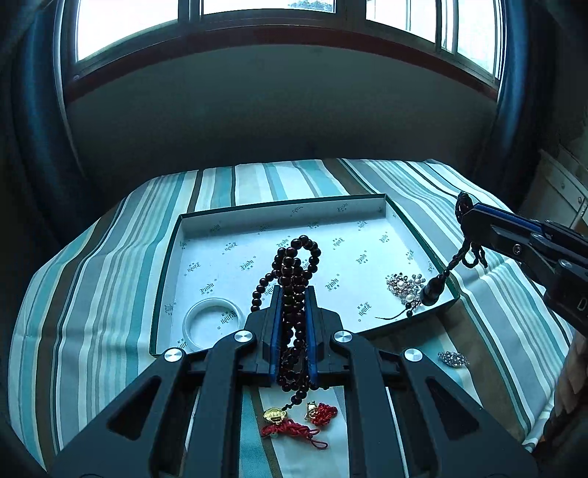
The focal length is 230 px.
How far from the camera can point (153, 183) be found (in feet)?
1.584

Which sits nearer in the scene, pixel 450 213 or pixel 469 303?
pixel 469 303

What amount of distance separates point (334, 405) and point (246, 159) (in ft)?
2.457

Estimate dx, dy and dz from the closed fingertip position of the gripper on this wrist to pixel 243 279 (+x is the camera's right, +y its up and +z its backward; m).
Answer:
(-0.060, -0.015, -0.134)

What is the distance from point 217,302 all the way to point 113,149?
755 mm

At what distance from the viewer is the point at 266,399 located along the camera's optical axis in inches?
6.51

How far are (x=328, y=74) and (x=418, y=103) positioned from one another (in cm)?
40.8

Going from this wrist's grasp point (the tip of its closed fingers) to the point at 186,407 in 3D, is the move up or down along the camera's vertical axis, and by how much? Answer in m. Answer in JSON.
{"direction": "down", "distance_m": 0.021}

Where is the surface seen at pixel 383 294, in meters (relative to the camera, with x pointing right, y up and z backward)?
(0.107, -0.067, -0.249)

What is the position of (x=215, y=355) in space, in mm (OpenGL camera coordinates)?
(-27, -40, -67)

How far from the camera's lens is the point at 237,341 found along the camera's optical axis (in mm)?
75

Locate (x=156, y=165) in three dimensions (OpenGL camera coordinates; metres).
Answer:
(-0.484, 0.257, -0.664)

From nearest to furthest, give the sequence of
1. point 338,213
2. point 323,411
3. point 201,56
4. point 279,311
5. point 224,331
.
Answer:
point 279,311
point 323,411
point 224,331
point 338,213
point 201,56

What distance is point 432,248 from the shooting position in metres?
0.308

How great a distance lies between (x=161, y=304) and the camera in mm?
205

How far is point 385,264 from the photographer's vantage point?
0.928 feet

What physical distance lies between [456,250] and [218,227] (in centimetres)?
38.4

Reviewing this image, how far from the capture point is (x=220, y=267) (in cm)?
27.8

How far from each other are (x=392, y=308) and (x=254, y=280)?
16.6 cm

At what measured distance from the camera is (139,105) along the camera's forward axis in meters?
0.506

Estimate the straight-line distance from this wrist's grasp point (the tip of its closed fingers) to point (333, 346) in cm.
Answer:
5.7

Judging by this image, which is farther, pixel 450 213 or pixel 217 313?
pixel 450 213

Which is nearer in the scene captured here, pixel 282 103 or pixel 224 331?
pixel 224 331

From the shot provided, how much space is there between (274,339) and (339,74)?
2.604 feet

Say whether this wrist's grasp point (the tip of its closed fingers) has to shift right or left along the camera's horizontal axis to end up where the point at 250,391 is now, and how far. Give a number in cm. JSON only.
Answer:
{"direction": "left", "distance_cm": 4.0}

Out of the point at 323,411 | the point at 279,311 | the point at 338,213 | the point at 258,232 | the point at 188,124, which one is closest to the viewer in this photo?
the point at 279,311

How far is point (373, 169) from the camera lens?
53.8 centimetres
